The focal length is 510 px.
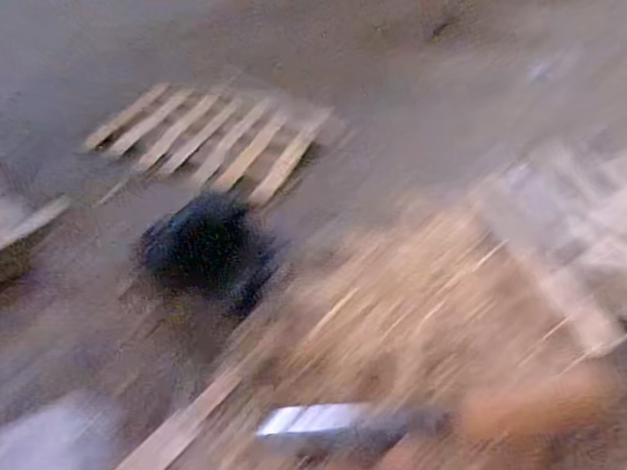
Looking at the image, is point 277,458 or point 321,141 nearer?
point 277,458

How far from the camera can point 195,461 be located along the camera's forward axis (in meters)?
0.449

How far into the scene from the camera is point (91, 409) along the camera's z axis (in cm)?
52.2

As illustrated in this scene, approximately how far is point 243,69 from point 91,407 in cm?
74.3

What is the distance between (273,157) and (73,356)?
1.427 feet

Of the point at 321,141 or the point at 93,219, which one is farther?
the point at 321,141

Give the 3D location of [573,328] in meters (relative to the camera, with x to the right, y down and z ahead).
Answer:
(0.285, 0.103, 0.557)

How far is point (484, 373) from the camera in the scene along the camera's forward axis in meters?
0.498

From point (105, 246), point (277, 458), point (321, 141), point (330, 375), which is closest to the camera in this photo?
point (277, 458)

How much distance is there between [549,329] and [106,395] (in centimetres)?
47.6

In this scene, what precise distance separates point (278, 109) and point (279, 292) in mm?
416

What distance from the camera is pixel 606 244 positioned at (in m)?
0.689

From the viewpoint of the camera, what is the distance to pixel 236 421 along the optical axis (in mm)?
498

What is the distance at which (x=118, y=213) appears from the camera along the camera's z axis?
2.423 feet

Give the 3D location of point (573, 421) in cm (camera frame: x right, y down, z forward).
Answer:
(25.5, 18.3, 49.9)

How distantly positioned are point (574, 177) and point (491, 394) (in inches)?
18.89

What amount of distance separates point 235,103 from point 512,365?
67.4 centimetres

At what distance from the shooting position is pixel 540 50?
1.270 metres

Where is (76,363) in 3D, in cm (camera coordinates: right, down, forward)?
(-25.1, 13.5, 53.8)

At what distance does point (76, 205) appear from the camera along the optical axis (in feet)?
2.396

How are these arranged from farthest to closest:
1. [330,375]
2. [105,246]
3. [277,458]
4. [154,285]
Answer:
[105,246]
[154,285]
[330,375]
[277,458]

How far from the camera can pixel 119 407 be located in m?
0.539

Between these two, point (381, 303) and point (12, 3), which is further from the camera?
point (12, 3)
